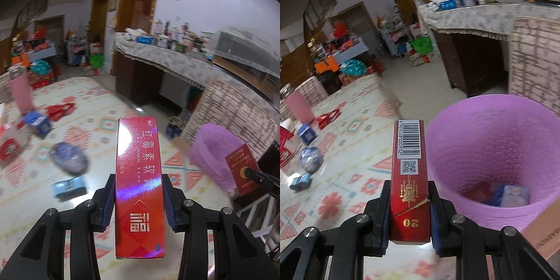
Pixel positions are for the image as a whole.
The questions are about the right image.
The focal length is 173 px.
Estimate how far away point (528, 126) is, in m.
0.248
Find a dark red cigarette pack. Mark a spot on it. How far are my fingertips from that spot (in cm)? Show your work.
Where the fingertips would meet: pixel (409, 187), depth: about 12.9 cm
Dark red cigarette pack: pixel (410, 171), depth: about 10.4 cm
Ahead = object depth - fingertip depth = 10.4 - 12.9 = -2.5 cm
Right of the fingertips: about 0.0 cm
Down from the fingertips: about -1.8 cm
Total distance = sqrt(ahead^2 + right^2 + down^2) = sqrt((-2.5)^2 + 0.0^2 + (-1.8)^2) = 3.1 cm
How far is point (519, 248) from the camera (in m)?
0.051
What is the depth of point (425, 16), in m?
1.313
